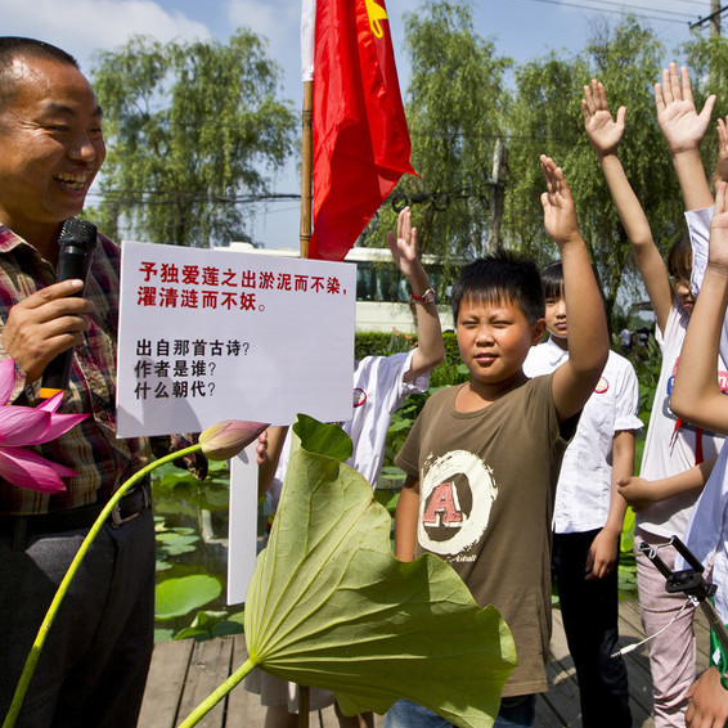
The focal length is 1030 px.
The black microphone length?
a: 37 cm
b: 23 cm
b: 23 cm
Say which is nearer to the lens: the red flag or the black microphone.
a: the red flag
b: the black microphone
b: the black microphone
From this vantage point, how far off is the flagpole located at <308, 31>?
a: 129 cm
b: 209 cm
b: 209 cm
